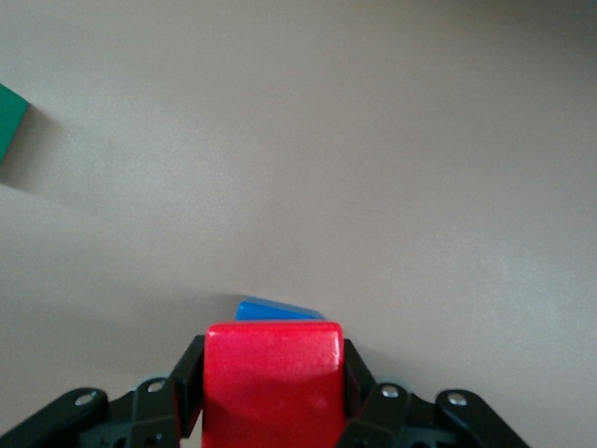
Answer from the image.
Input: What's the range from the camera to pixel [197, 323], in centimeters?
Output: 23.4 cm
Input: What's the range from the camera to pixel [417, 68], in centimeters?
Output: 26.5 cm
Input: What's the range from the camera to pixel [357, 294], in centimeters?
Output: 24.4 cm
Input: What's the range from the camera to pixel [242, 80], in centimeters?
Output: 25.5 cm
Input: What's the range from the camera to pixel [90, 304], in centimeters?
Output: 23.1 cm
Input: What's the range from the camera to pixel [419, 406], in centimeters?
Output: 11.2 cm
